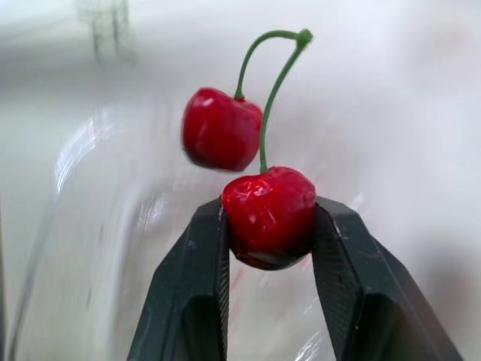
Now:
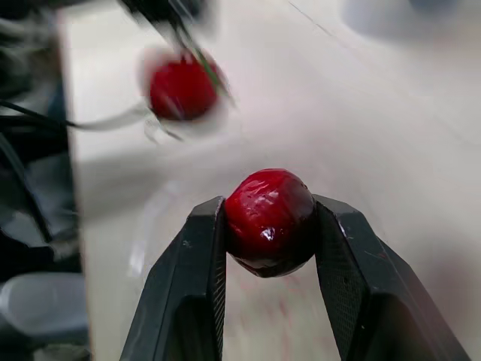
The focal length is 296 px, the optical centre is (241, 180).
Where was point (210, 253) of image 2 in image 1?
on the gripper
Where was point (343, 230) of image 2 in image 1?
on the gripper
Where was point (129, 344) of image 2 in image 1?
on the gripper
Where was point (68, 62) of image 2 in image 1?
out of view
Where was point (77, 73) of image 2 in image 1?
out of view
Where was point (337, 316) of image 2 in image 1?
on the gripper
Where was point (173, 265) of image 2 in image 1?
on the gripper
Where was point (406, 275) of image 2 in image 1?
on the gripper
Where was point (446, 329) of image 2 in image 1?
on the gripper
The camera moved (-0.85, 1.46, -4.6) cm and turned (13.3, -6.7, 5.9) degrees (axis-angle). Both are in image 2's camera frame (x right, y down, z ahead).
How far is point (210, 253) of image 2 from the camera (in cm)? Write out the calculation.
In image 1: it moves with the camera, so can't triangulate
Estimated depth ~ 6.5 cm
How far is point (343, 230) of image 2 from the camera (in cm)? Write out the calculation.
In image 1: it moves with the camera, so can't triangulate
Estimated depth ~ 7.0 cm
